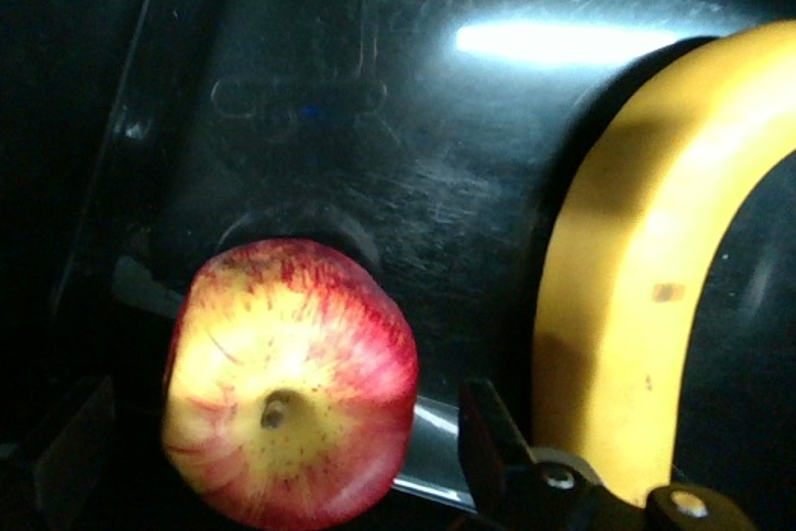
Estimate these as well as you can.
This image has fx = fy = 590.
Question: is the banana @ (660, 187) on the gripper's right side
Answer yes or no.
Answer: Yes

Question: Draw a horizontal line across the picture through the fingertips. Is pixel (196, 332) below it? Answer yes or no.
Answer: No

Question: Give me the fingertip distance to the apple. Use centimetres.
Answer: 3.7 centimeters

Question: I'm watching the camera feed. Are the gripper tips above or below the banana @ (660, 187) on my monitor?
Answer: Below

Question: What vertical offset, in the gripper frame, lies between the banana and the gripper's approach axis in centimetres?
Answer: 6.3 centimeters up

